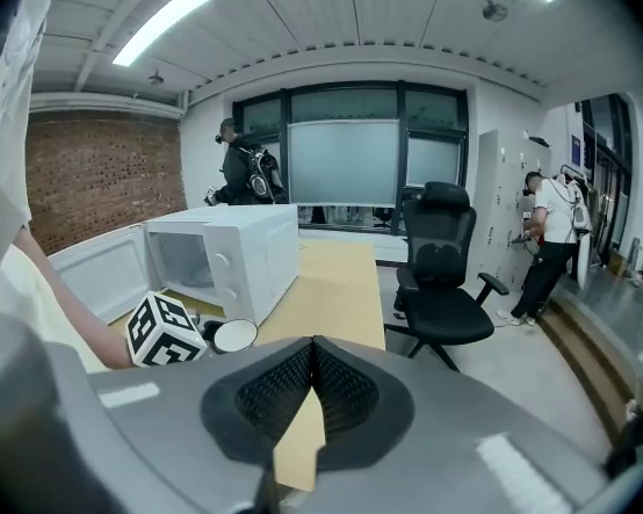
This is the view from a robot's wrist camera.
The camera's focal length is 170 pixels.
Range to the spot at (389, 234) in centimetres? Roughly is fine. Don't use digits.
Answer: Two hundred forty-seven centimetres.
From this vantage point, how far off is the spot at (287, 132) in centimetres? Roughly is fine. Don't use digits.
Answer: Two hundred twenty-four centimetres.
the depth at the spot at (179, 125) in centimetres? Roughly is fine. Don't use digits.
Answer: Two hundred ten centimetres.
how far apart the spot at (351, 359) and the spot at (409, 124)
[centimetres] Roughly is fine. Don't use digits.
Answer: Two hundred seventy-six centimetres.
Relative to the camera, is the spot at (409, 124) farther off than the spot at (165, 275)? Answer yes or no.
Answer: Yes.
Can you measure the spot at (287, 132) to the spot at (165, 275) in centimetres? Roughly is fine. Don't use digits.
Answer: Two hundred fifty-nine centimetres.
quick q: the spot at (342, 258) under 200 centimetres from the cam? Answer yes or no.
Answer: Yes.
